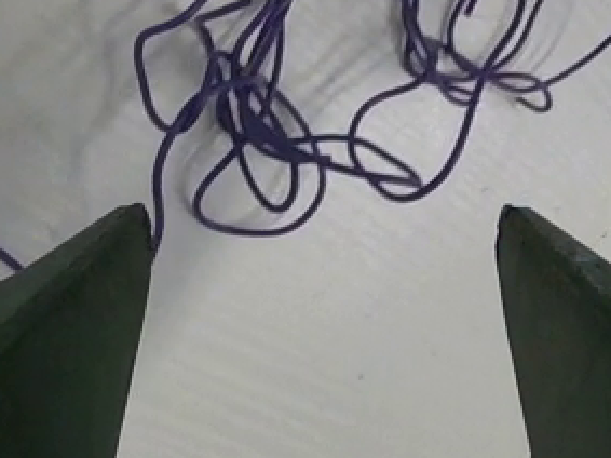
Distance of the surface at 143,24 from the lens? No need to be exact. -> Approximately 18 cm.
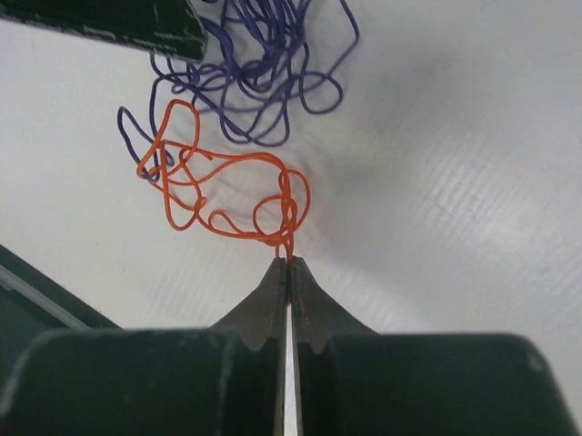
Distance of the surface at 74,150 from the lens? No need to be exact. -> Approximately 21 cm.
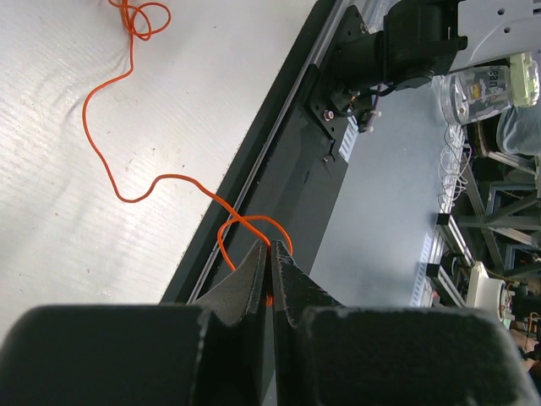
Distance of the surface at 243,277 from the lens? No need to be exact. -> Approximately 10 cm.
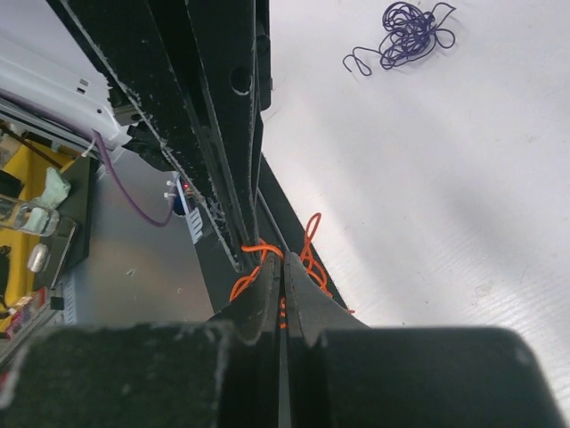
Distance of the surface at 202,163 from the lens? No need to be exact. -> Approximately 13 cm.
